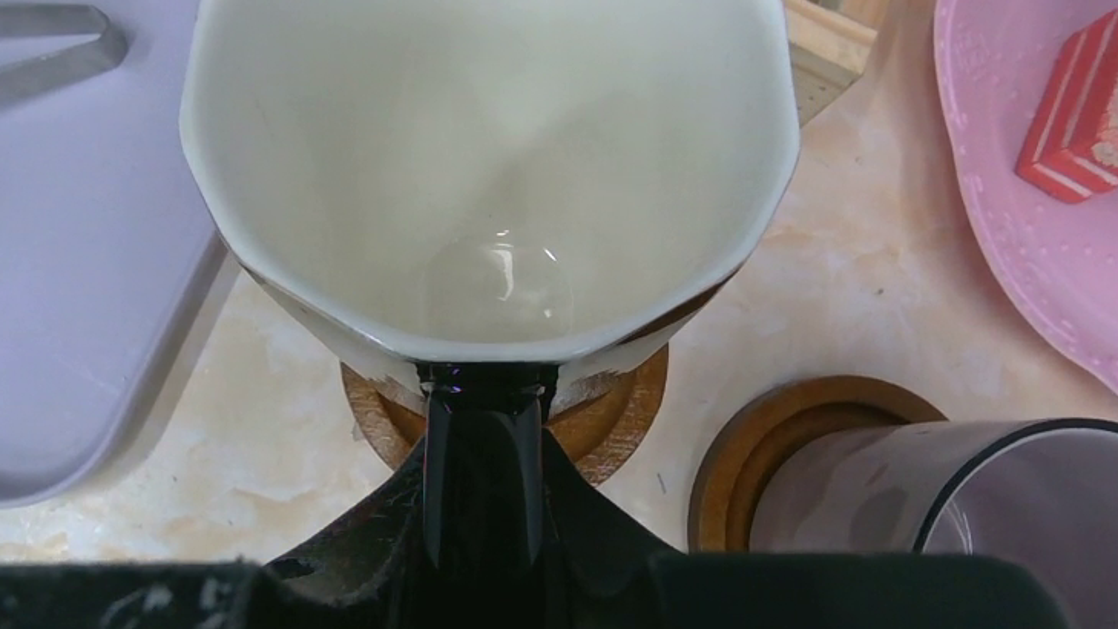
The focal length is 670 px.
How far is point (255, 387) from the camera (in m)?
0.222
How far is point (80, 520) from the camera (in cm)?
21.2
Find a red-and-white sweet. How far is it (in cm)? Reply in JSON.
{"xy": [1089, 106], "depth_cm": 23.0}
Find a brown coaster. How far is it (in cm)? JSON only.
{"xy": [617, 418], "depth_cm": 22.2}
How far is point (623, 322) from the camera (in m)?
0.088
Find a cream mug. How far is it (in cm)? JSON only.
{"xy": [491, 160], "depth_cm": 15.6}
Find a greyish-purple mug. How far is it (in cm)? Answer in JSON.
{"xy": [1005, 513], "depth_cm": 20.3}
